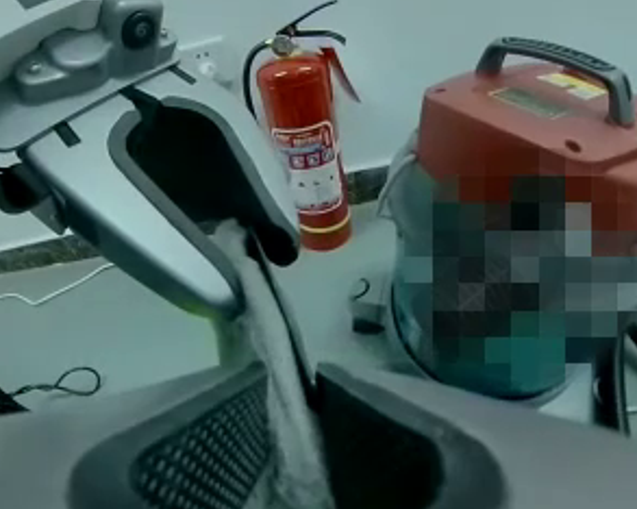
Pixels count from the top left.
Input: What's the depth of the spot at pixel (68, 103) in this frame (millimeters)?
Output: Approximately 93 mm.
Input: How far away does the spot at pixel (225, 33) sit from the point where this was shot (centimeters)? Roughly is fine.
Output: Looks like 49 cm.
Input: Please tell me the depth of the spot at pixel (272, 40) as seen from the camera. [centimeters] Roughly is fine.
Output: Maybe 45 cm.
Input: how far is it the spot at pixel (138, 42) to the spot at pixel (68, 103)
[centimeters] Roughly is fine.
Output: Around 4 cm.
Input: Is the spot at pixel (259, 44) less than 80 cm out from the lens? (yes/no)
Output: yes
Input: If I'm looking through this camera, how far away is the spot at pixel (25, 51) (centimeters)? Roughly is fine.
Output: Close to 8 cm.
